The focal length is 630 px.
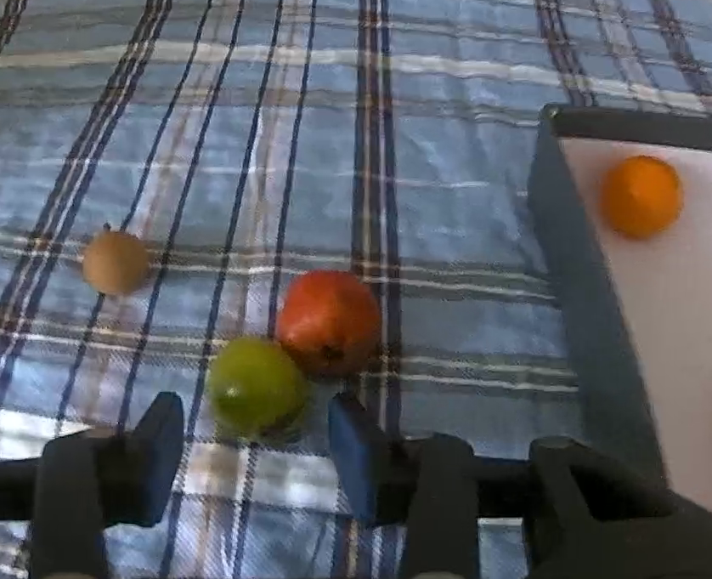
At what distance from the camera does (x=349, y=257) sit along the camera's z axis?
0.747 feet

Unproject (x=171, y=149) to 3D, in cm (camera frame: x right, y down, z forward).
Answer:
(-8.1, -6.2, 26.5)

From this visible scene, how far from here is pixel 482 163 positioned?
264 millimetres

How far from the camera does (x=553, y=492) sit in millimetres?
77

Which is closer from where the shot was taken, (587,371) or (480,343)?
(587,371)

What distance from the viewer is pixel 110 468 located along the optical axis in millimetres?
83

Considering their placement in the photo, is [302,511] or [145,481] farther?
[302,511]

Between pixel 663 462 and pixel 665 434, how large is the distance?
5.6 cm

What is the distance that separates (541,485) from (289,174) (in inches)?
7.70

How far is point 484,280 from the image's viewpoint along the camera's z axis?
0.223 metres

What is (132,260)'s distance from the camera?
0.206 meters

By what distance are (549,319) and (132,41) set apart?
0.266 meters

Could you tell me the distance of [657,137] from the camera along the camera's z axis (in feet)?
0.769

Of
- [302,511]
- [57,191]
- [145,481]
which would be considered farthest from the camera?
[57,191]

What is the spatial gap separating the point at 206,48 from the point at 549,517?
0.307 m

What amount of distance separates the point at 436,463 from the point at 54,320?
0.545 feet

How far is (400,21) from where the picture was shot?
335 mm

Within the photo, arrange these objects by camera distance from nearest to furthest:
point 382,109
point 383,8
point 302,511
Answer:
point 302,511
point 382,109
point 383,8

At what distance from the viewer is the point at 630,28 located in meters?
0.348

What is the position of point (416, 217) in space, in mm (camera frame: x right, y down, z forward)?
(24, -28, 242)

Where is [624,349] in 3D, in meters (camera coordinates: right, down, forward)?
(0.072, 0.016, 0.157)

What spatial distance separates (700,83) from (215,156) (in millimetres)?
284

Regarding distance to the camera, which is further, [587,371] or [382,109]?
[382,109]
